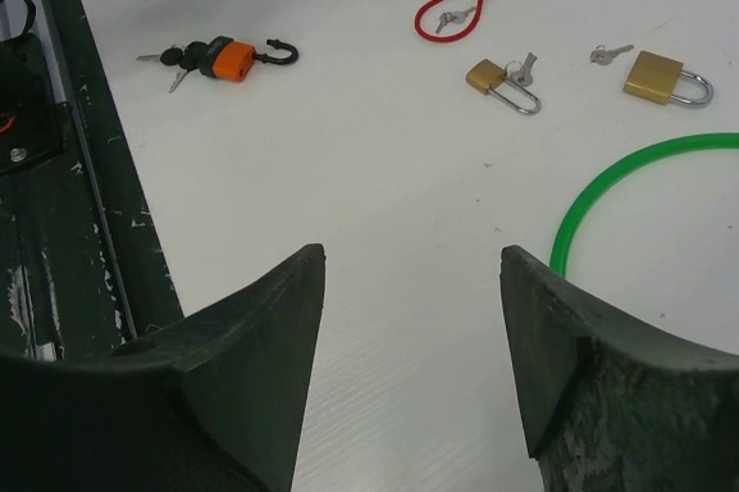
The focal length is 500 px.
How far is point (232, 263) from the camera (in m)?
0.394
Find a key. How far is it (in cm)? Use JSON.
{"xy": [598, 55], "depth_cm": 47.7}
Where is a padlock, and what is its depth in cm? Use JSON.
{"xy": [656, 73], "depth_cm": 44.2}
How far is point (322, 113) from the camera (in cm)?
46.9
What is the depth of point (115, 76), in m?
0.525
